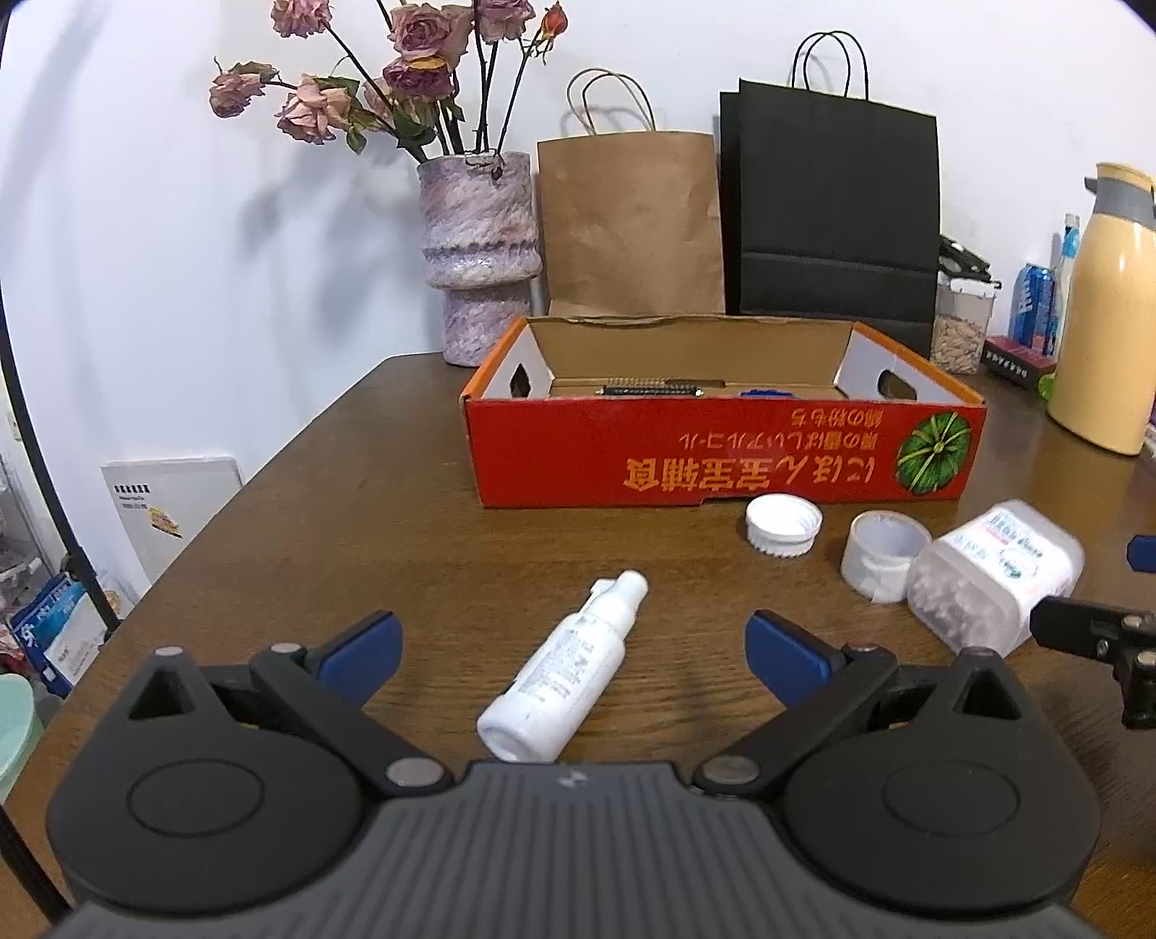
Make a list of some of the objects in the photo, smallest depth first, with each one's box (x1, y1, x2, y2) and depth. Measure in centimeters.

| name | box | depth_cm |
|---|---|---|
| white plastic bottle | [477, 571, 648, 763] | 16.6 |
| clear plastic container | [907, 501, 1084, 656] | 17.6 |
| white bottle cap | [582, 571, 649, 640] | 21.2 |
| roll of clear tape | [841, 511, 933, 604] | 24.5 |
| white bottle cap | [746, 493, 822, 558] | 26.3 |
| red cardboard box | [462, 316, 986, 507] | 28.0 |
| dried pink rose | [277, 74, 352, 144] | 36.1 |
| dried pink rose | [383, 57, 453, 100] | 37.3 |
| dried pink rose | [209, 72, 264, 118] | 37.8 |
| black paper bag | [720, 56, 940, 355] | 47.8 |
| marbled ceramic vase | [418, 152, 542, 366] | 50.8 |
| clear plastic container | [931, 275, 998, 374] | 51.5 |
| brown paper bag | [538, 69, 725, 316] | 55.0 |

